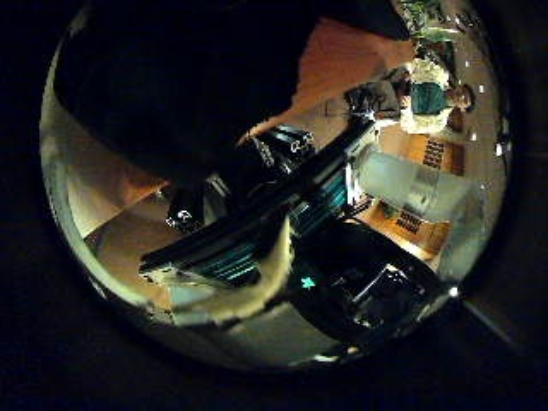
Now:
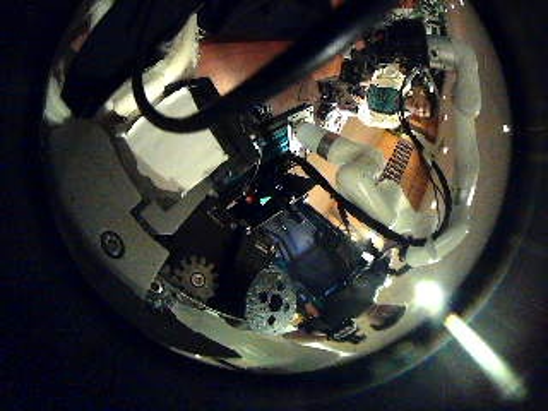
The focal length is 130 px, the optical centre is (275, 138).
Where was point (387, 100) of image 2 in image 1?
[430, 99]
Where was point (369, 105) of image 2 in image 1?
[412, 109]
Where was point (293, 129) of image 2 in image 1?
[355, 170]
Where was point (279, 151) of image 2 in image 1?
[331, 209]
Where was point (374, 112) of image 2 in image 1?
[418, 116]
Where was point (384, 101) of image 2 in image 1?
[427, 101]
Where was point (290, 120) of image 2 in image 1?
[350, 155]
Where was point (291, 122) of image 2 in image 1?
[353, 158]
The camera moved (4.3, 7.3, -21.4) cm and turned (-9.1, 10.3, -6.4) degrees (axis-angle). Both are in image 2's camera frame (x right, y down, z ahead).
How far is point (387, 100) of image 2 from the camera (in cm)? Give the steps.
Match in image 1: (430, 99)
Lens distortion: too large to triangulate
Depth by eye ≈ 83.2 cm
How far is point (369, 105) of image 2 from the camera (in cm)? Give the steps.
Match in image 1: (412, 109)
Lens distortion: too large to triangulate
Depth by eye ≈ 96.8 cm
